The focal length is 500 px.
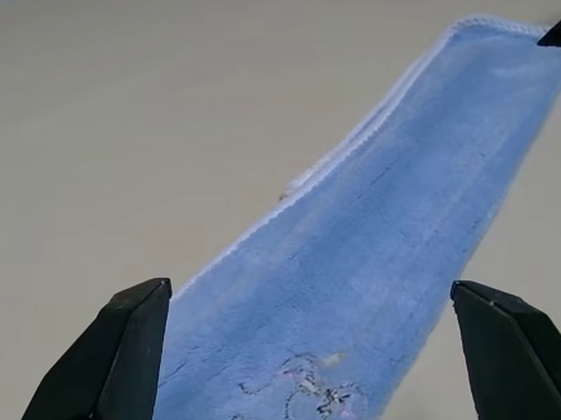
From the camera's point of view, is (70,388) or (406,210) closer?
(70,388)

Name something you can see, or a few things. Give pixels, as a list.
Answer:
- dark embroidered motif (297, 416)

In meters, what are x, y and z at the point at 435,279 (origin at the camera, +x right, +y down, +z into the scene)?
(0.065, 0.029, 0.209)

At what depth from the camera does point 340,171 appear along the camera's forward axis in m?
0.259

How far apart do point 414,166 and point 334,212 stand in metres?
0.056

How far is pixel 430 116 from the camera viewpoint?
0.297m

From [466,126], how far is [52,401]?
27.1 cm

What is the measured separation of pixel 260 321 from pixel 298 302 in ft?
0.059

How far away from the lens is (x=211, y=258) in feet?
0.717

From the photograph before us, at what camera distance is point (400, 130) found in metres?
0.287

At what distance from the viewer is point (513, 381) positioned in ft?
0.291

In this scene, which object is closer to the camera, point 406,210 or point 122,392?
point 122,392

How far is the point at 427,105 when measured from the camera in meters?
0.306

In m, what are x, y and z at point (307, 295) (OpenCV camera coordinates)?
(0.011, 0.035, 0.201)

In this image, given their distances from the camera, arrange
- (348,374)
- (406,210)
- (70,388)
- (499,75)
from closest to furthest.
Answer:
(70,388) < (348,374) < (406,210) < (499,75)

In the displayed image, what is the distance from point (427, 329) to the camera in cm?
19.2

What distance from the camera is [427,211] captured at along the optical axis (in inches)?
9.43

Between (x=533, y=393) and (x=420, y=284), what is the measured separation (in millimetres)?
126
